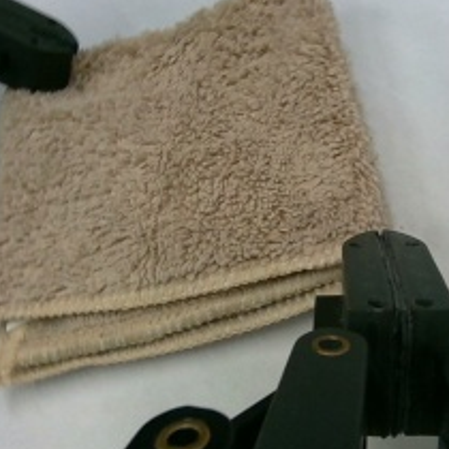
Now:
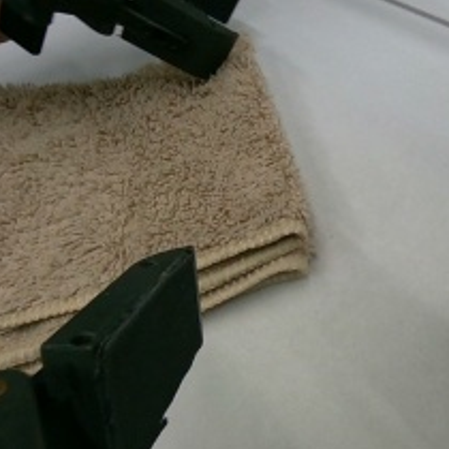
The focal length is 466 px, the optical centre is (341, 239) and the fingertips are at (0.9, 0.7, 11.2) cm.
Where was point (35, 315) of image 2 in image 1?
[58, 309]
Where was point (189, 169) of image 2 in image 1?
[240, 151]
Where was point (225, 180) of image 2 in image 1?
[282, 169]
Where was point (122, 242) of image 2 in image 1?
[155, 236]
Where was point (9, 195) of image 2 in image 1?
[37, 159]
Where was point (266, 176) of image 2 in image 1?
[331, 171]
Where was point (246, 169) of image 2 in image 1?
[309, 158]
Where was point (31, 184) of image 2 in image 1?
[57, 147]
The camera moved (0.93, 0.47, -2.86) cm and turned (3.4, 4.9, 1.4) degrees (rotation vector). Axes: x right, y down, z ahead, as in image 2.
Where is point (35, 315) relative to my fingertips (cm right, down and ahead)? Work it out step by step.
In image 1: (58, 309)
Lens distortion: small
Corrected for the turn = (58, 309) rotated by (-3.4, -4.9, -1.4) degrees = (-1, 351)
Parallax in x = -1 - 35 = -36 px
Pixels from centre = -1 - 341 = -342 px
Depth = (focal length * move right - pixels from centre * move ahead) / parallax = (466 * 0.93 - (-342) * (-2.86)) / (-36) = (433.38 - 978.12) / (-36) = -544.74 / (-36) = 15.1 cm
Right of the camera = (x - centre x) * depth / focal length = (35 - 341) * 15.1 / 466 = -9.9 cm
Down from the camera = (y - centre y) * depth / focal length = (315 - 239) * 15.1 / 466 = 2.5 cm
From the fingertips = (right, down, depth) - fingertips = (-9.9, 2.5, 15.1) - (0.9, 0.7, 11.2) = (-10.8, 1.8, 3.9) cm
If I closed now, would that point be between the fingertips? no
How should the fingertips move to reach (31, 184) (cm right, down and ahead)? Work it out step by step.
In image 1: (57, 147)
Lens distortion: small
Corrected for the turn = (57, 147) rotated by (-3.4, -4.9, -1.4) degrees = (0, 179)
Parallax in x = 0 - 31 = -31 px
Pixels from centre = 0 - 341 = -341 px
Depth = (focal length * move right - pixels from centre * move ahead) / parallax = (466 * 0.93 - (-341) * (-2.86)) / (-31) = (433.38 - 975.26) / (-31) = -541.88 / (-31) = 17.5 cm
Right of the camera ≈ -11.8 cm
Down from the camera ≈ -2.1 cm
From the fingertips = (right, down, depth) - fingertips = (-11.8, -2.1, 17.5) - (0.9, 0.7, 11.2) = (-12.7, -2.8, 6.3) cm
If I closed now, would that point be between the fingertips? no
